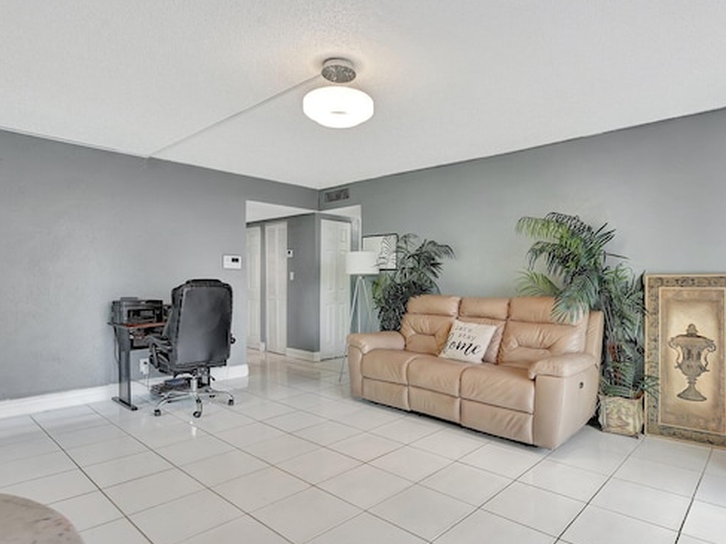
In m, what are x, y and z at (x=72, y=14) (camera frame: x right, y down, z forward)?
(-1.43, -1.28, 2.33)

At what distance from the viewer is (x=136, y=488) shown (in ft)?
8.52

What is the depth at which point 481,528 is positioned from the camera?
2.05 metres

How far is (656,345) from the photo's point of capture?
331 cm

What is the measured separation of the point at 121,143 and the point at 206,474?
3.33 metres

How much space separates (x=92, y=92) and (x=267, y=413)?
2.83 m

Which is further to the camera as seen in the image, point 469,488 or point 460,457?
point 460,457

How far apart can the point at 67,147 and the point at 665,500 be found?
5.59m

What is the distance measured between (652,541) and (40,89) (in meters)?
4.59

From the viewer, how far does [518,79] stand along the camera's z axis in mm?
2820

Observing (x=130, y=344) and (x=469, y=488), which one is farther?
(x=130, y=344)

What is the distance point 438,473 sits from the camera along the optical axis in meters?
2.67

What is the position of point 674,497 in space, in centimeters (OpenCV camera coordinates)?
(176, 127, 229)

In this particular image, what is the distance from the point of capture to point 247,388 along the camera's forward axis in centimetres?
494

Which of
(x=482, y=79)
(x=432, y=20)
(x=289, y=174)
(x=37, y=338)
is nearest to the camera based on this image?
(x=432, y=20)

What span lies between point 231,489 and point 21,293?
3.06 meters

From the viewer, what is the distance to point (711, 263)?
10.3 feet

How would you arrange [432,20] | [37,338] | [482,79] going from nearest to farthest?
[432,20], [482,79], [37,338]

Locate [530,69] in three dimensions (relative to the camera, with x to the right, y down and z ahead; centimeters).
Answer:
(105, -126, 268)

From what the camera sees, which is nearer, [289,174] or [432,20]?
[432,20]

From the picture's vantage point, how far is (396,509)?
226cm

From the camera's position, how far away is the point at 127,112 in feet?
11.9

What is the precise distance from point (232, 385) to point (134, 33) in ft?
12.1
